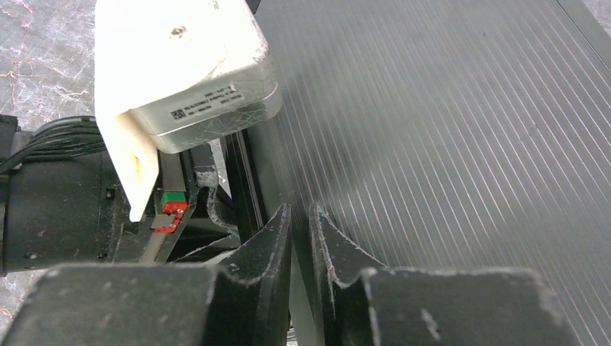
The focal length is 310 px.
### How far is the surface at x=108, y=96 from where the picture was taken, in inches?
Roughly 3.0 inches

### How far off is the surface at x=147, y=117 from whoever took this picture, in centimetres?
Roughly 8.0 centimetres

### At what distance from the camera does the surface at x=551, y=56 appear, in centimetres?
Roughly 16.1 centimetres

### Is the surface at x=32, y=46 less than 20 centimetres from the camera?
No

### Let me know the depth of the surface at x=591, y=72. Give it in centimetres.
Roughly 15.6 centimetres

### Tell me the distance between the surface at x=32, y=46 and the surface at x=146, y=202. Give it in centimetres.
Roughly 39.6 centimetres

